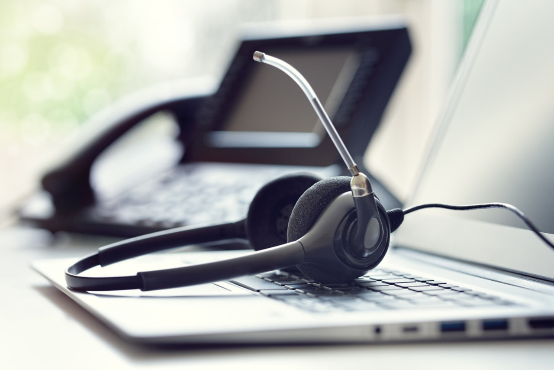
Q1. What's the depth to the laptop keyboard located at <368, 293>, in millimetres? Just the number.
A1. 476

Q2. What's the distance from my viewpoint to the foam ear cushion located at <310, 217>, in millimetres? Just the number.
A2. 497

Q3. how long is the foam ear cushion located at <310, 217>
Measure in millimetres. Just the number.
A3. 54

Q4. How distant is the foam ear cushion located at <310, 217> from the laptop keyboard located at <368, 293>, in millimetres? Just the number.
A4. 54

